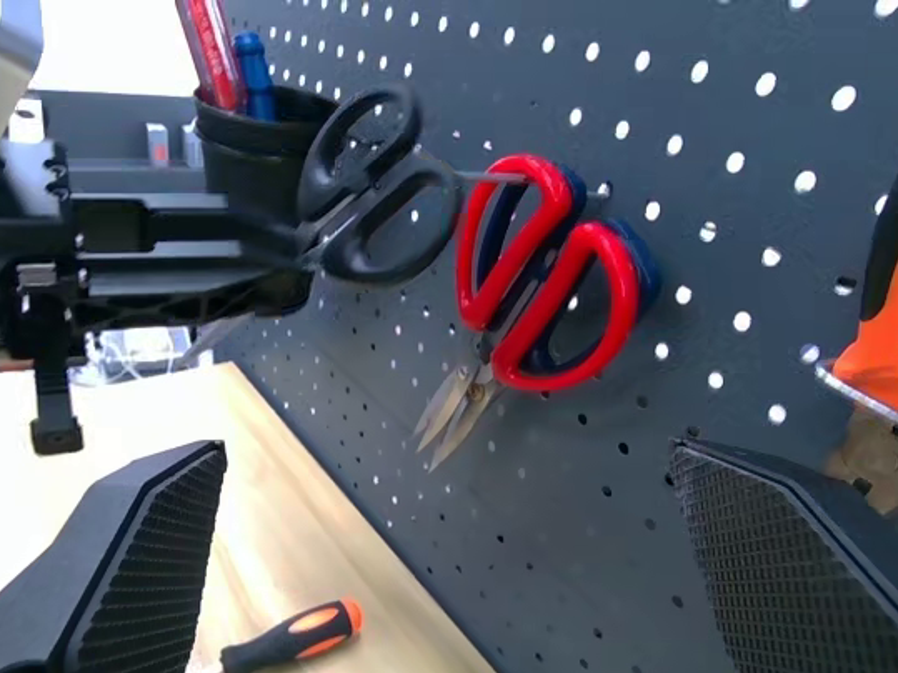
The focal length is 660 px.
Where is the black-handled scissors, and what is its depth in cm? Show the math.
Location: (345, 204)
Edges: (330, 120), (410, 277)
Apparent span = sqrt((410 - 330)**2 + (277 - 120)**2) = 176 px
Physical span ~ 5.9 cm
Distance = focal length * physical span / apparent span = 660 * 5.9 / 176 = 22.1 cm
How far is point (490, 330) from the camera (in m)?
0.286
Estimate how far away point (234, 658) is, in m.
0.366
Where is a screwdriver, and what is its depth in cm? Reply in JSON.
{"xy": [315, 632], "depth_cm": 38.1}
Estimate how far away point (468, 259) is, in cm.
28.9
